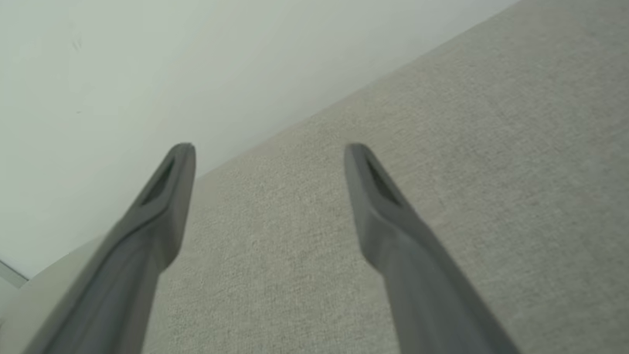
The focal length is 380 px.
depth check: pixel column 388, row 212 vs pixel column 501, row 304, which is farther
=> pixel column 501, row 304
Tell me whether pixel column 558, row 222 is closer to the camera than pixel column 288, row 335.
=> yep
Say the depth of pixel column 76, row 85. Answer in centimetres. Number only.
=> 63.2
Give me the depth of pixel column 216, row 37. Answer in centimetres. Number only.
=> 59.2
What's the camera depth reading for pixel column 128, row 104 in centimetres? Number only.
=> 66.0
